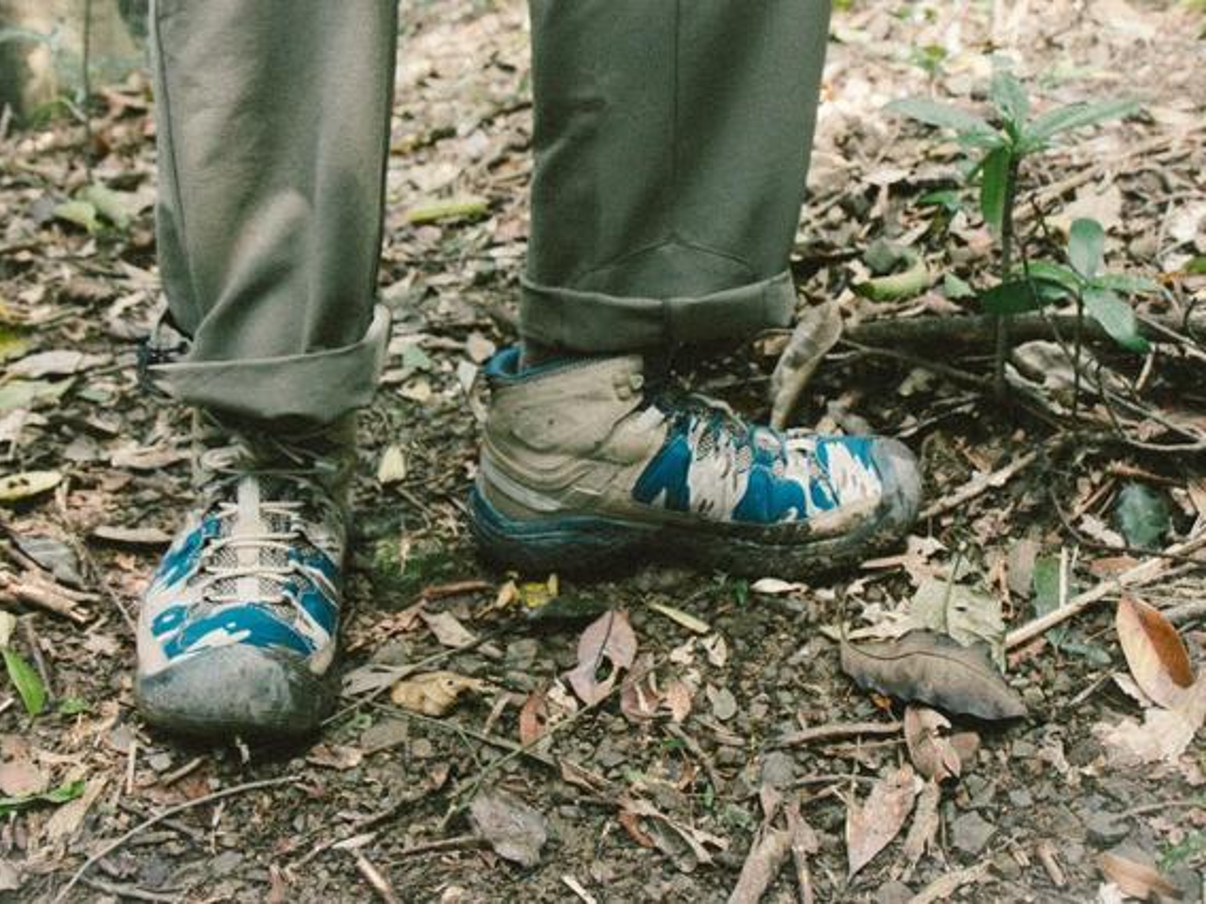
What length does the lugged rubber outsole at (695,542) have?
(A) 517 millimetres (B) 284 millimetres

B

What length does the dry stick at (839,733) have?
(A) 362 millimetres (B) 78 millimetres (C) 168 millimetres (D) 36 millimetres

B

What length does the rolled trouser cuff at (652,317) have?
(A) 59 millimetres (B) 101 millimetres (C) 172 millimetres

C

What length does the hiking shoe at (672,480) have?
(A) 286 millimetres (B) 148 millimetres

A

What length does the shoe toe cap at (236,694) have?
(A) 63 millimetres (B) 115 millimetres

B

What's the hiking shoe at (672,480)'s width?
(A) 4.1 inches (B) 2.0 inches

A

